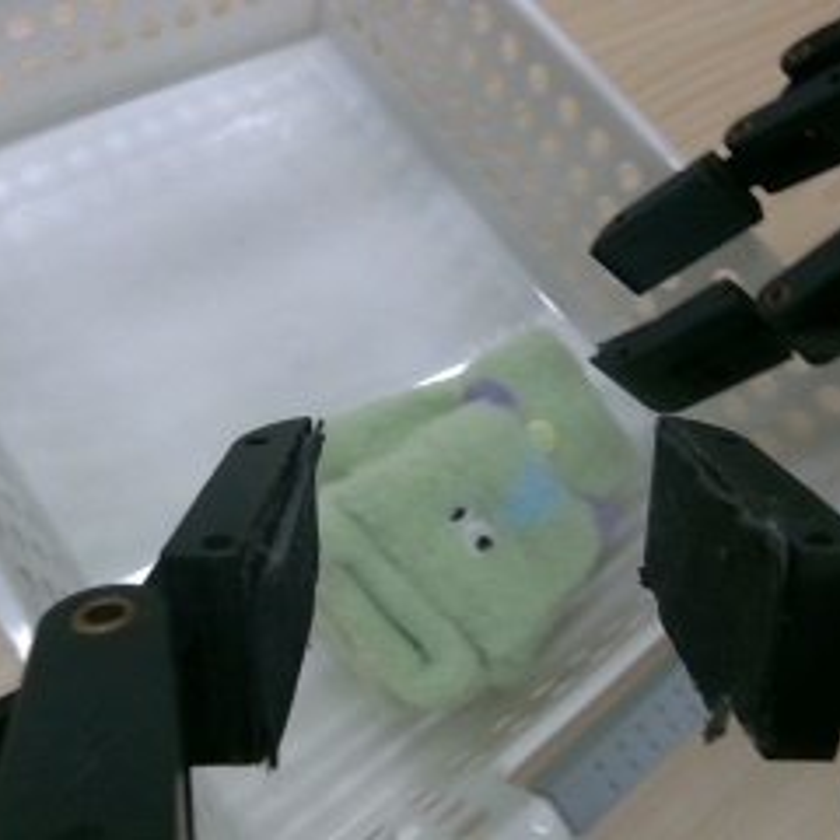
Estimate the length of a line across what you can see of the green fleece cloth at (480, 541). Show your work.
Physical size ≈ 8.3 cm
Edge pixels: (413, 392), (532, 657)
Size in the image = √((532 - 413)² + (657 - 392)²) = 290 px
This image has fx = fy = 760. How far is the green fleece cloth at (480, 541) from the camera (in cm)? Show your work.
Distance from the camera = focal length · physical size / size in the image = 760 · 8.3 / 290 = 21.8 cm
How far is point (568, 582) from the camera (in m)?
0.21
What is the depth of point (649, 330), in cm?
17.9
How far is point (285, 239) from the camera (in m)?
0.28
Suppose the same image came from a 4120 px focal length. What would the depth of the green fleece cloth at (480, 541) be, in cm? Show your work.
Distance from the camera = focal length · physical size / size in the image = 4120 · 8.3 / 290 = 117.9 cm
